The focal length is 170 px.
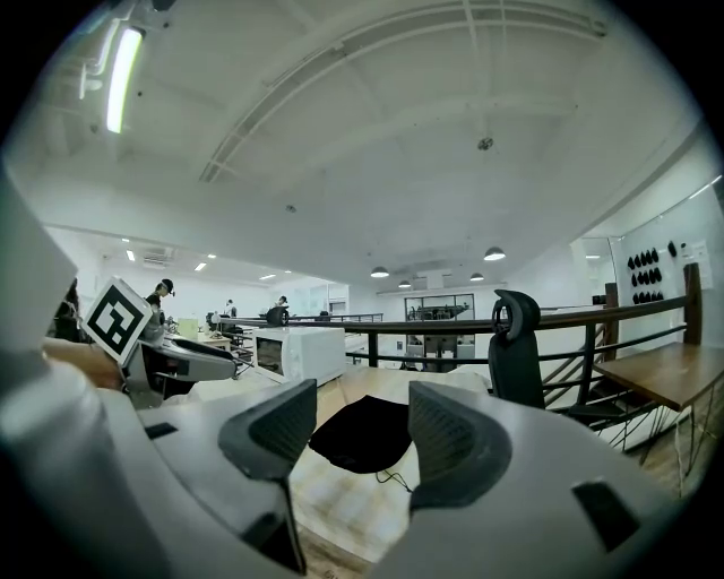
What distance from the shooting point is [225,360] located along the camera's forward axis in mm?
180

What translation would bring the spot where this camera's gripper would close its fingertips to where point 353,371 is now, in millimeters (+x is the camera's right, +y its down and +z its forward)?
(-41, 366, 809)

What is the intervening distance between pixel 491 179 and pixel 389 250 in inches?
130.70

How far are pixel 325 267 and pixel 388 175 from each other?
2.90 meters

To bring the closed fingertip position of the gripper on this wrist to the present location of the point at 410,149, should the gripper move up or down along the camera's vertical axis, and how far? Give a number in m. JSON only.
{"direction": "up", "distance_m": 2.302}

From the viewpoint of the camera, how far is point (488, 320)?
2.670 feet

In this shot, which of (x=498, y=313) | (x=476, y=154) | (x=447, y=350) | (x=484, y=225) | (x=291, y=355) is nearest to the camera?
(x=498, y=313)

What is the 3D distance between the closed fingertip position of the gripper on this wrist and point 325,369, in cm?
69.7

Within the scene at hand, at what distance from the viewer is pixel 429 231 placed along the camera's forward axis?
162.82 inches

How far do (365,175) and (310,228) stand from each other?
1716 mm

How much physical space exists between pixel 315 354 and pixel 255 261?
11.227 feet

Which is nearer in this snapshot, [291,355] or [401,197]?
[291,355]

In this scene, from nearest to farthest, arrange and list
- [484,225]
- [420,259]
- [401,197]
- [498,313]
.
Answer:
[498,313]
[401,197]
[484,225]
[420,259]

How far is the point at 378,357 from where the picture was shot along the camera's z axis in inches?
43.50

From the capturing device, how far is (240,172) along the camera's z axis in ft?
6.91

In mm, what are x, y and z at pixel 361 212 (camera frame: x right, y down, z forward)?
(-14, -1868, 3530)

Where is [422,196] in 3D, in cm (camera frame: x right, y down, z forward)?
(120.6, -201.2, 302.1)

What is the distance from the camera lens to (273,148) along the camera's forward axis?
1.90 m

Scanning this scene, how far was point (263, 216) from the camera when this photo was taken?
9.216ft

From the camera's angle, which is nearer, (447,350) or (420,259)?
(420,259)

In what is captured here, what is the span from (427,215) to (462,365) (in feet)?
11.93

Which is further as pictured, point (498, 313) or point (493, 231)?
point (493, 231)

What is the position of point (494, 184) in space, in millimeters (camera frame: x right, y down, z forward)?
(2482, -2097, 2381)

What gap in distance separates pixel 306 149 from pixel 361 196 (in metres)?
1.35

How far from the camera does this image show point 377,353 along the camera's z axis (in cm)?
111.1

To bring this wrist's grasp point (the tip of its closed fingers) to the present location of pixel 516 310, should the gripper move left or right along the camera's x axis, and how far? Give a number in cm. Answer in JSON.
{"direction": "right", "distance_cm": 41.8}

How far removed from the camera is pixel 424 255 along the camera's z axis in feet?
17.63
